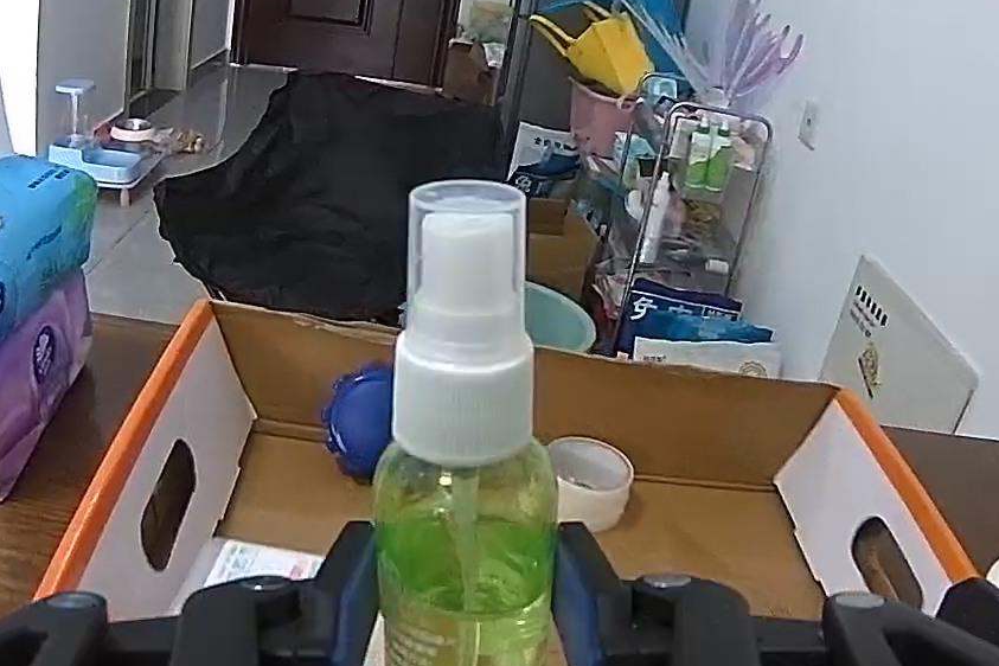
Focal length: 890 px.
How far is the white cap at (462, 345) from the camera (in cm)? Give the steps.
Real span ≈ 4.1 cm
Edge pixels: (461, 466), (465, 180)
Span in the image = sqrt((465 - 461)^2 + (466 - 180)^2) = 286 px
Distance from the camera = focal length * real span / span in the image = 890 * 4.1 / 286 = 12.8 cm
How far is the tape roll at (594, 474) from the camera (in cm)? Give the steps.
Real span ≈ 4.7 cm
Edge pixels: (587, 439), (602, 532)
Span in the image = sqrt((602 - 587)^2 + (532 - 439)^2) = 94 px
Distance from the camera = focal length * real span / span in the image = 890 * 4.7 / 94 = 44.5 cm
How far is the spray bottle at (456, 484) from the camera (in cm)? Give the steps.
Real span ≈ 2.8 cm
Edge pixels: (375, 484), (555, 484)
Span in the image = 555 - 375 = 180 px
Distance from the camera = focal length * real span / span in the image = 890 * 2.8 / 180 = 13.8 cm
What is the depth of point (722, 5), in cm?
236.0
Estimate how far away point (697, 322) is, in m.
1.781
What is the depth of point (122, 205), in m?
2.564
